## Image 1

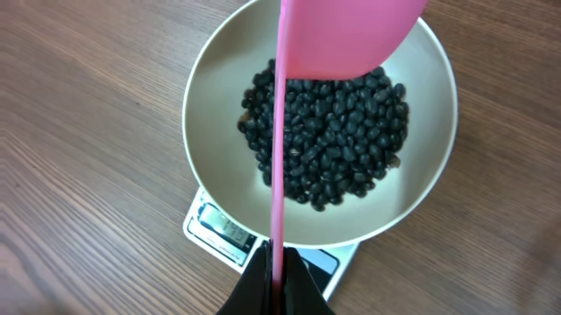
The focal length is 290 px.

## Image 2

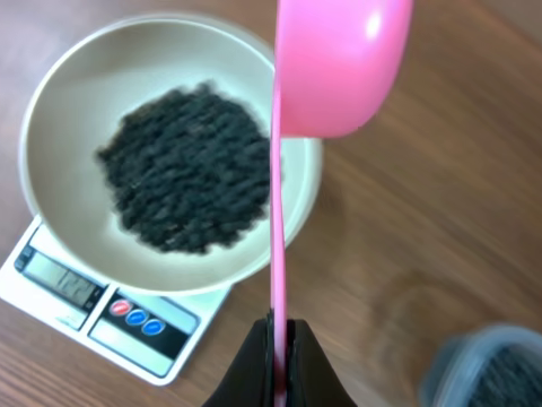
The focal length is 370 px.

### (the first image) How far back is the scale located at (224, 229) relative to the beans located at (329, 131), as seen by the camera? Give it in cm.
Roughly 6.2 centimeters.

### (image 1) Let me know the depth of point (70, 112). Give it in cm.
Its depth is about 34.7 centimeters.

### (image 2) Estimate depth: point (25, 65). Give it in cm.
Around 31.0 centimeters.

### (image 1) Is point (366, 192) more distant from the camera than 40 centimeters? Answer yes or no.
No

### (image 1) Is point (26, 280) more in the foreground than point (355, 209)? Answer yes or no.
No

